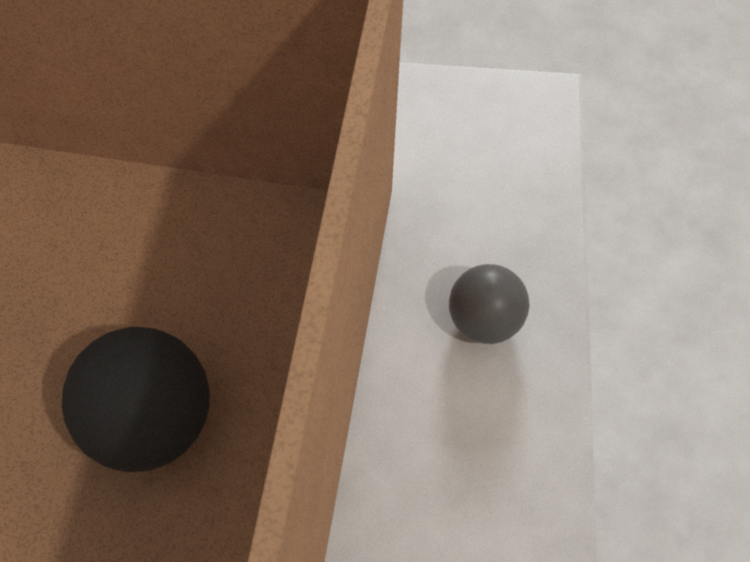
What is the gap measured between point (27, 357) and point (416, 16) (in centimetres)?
107.3

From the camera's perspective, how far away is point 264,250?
460mm

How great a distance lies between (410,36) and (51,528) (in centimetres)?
109.5

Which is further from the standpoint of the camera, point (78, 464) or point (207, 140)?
point (207, 140)

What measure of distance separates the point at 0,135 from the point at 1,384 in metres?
0.125

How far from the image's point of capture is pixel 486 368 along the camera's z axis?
43.9 cm

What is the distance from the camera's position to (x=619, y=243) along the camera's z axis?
1246 millimetres

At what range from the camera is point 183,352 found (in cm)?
38.9

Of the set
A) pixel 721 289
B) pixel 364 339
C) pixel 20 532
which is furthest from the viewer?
pixel 721 289

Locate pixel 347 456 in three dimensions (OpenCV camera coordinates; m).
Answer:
(-0.012, 0.073, 0.420)

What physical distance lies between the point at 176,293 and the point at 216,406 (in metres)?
0.057

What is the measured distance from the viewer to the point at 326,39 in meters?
0.378

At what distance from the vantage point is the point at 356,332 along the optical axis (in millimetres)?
383

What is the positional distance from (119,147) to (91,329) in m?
0.089

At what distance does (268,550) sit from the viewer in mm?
234

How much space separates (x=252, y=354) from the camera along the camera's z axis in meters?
0.436

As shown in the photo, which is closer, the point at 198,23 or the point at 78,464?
the point at 198,23

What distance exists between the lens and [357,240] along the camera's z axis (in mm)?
322

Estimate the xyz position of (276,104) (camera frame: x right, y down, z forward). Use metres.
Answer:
(-0.041, -0.074, 0.421)

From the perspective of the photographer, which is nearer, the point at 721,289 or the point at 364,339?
the point at 364,339

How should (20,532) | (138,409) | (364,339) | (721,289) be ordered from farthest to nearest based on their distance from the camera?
(721,289)
(364,339)
(20,532)
(138,409)

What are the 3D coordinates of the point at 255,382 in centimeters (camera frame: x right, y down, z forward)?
(-5.1, 4.3, 43.1)

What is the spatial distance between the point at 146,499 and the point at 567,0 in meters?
1.184
